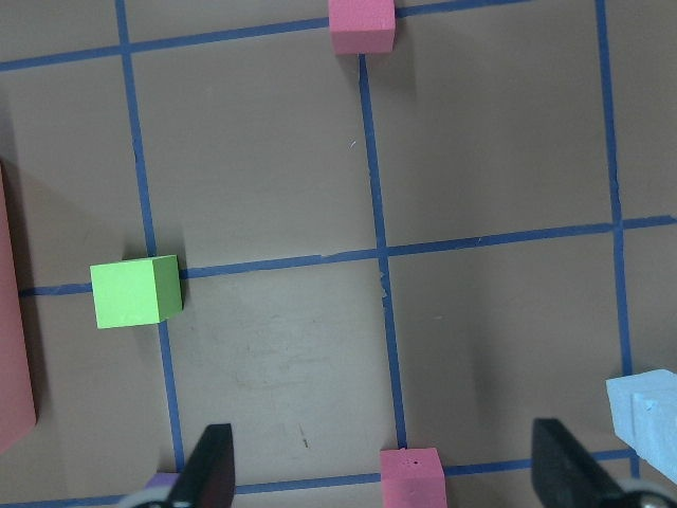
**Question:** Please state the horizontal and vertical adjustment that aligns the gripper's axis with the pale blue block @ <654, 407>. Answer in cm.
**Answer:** right 27.0 cm, down 10.9 cm

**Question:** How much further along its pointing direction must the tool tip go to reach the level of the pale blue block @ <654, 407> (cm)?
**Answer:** 26.9 cm

